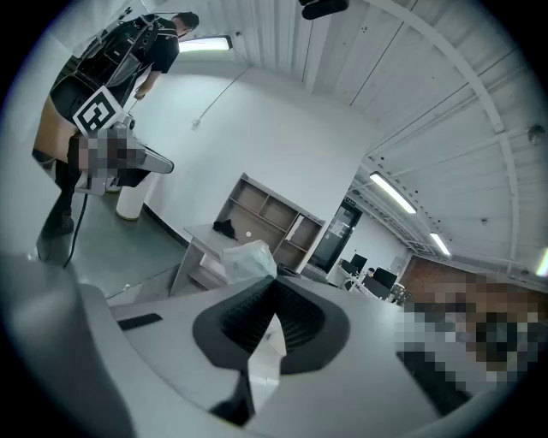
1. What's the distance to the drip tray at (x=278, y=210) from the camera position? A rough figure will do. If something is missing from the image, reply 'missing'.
missing
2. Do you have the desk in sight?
yes
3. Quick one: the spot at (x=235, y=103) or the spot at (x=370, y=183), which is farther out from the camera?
the spot at (x=370, y=183)
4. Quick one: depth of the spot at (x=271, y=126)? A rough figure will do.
4 feet
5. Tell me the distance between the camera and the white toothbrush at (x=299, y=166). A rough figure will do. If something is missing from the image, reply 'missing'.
missing
